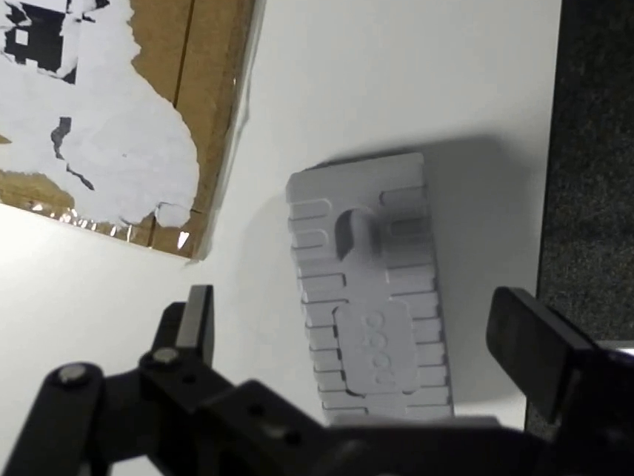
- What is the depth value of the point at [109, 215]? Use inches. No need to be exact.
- 10 in.
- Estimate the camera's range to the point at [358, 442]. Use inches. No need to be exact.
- 3 in.
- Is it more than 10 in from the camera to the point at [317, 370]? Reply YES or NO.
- NO.
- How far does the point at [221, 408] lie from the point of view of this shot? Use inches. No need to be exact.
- 3 in.
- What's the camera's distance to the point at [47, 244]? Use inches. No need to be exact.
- 10 in.
